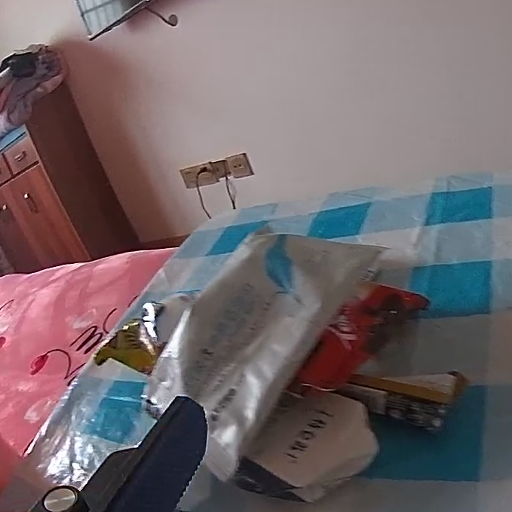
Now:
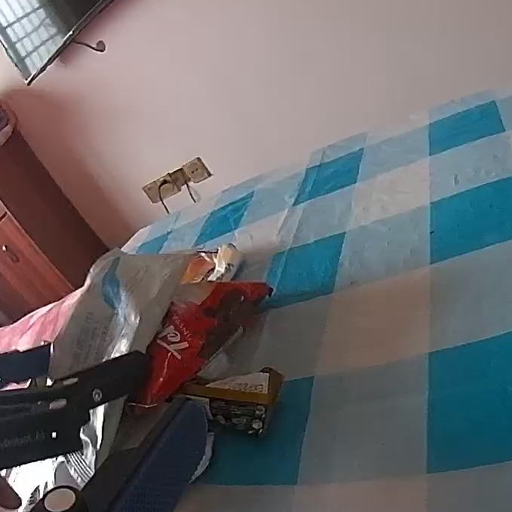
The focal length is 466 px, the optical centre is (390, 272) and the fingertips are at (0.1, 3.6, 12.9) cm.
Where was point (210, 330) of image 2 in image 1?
[371, 327]
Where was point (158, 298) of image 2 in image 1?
[343, 285]
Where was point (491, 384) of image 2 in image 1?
out of view
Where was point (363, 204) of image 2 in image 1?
[505, 239]
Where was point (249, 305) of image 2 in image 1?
[405, 311]
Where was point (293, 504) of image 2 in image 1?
[478, 499]
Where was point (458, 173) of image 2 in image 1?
out of view
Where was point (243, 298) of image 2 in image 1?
[403, 304]
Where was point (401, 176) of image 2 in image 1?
out of view
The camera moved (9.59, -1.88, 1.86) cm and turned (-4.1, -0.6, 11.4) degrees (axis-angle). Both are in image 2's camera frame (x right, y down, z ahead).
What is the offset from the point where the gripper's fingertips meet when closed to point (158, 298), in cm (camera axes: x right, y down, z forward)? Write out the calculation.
In image 1: (343, 285)
Lens distortion: too large to triangulate
Depth ≈ 21.2 cm
Right of the camera ≈ -11.6 cm
Down from the camera ≈ 1.3 cm
From the fingertips = (right, down, depth) - fingertips = (-11.6, 1.3, 21.2) - (0.1, 3.6, 12.9) = (-11.7, -2.3, 8.3) cm
Would closing now pinch that exact spot? no
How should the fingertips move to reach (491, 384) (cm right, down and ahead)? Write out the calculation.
In image 1: out of view, so can't triangulate
Depth ≈ 17.2 cm
Right of the camera ≈ 3.9 cm
Down from the camera ≈ 4.3 cm
From the fingertips = (right, down, depth) - fingertips = (3.9, 4.3, 17.2) - (0.1, 3.6, 12.9) = (3.8, 0.7, 4.3) cm
Would closing now pinch that exact spot? no
